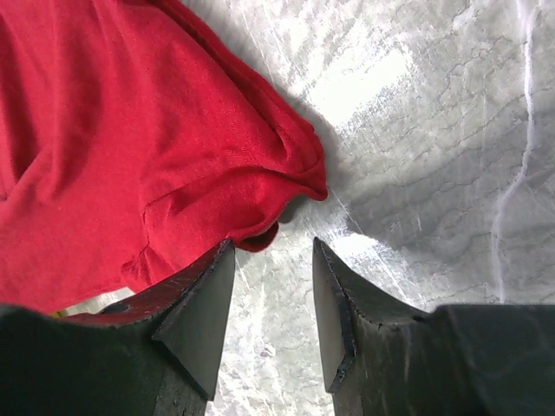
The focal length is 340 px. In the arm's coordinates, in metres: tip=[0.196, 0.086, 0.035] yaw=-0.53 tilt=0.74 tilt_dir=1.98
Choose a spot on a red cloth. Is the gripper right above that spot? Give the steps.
Red cloth: at (149, 149)
Spot straight below the gripper: (307, 223)
Gap right in the picture ≈ -0.095 m
Gap up in the picture ≈ 0.026 m
Picture right, in the arm's axes = (cos(yaw), sin(yaw)) = (cos(-0.53), sin(-0.53)) = (0.863, -0.506)
Picture up, in the arm's axes = (-sin(yaw), cos(yaw)) = (0.506, 0.863)
Move = gap right × picture right + gap up × picture up = -0.095 × (0.863, -0.506) + 0.026 × (0.506, 0.863) = (-0.069, 0.071) m
Target = tip + move = (0.196, 0.086) + (-0.069, 0.071) = (0.127, 0.157) m
Length of the move = √((-0.069)² + 0.071²) = 0.099 m
Lined up (within 0.02 m)? 0.099 ≥ 0.02, so no
